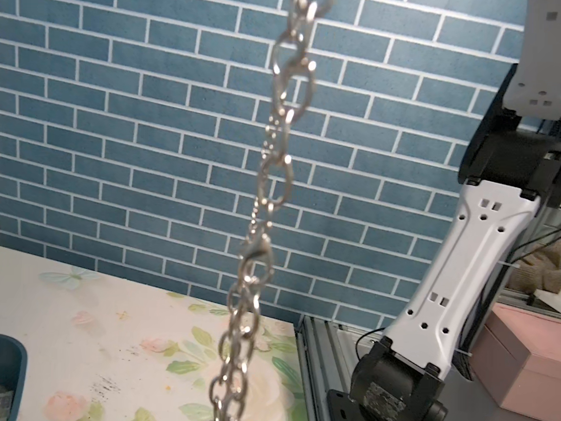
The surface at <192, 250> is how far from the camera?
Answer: 68 centimeters
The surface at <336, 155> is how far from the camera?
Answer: 65 centimeters
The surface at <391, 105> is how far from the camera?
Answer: 64 centimeters
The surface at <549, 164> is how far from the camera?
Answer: 37 centimeters
